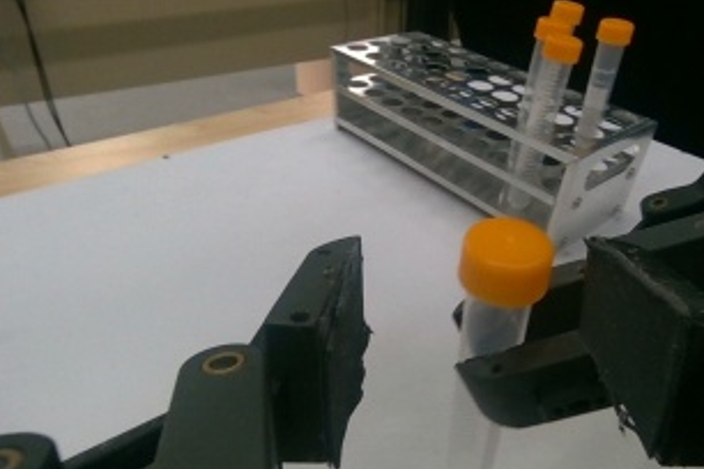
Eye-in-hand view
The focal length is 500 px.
**Could you estimate how far the orange cap seen at (x=509, y=251) is from the camera? A rough figure will do.**
Approximately 112 mm.

**How much is the width of the orange cap seen at (x=509, y=251)? A rough figure will do.**
Approximately 20 mm.

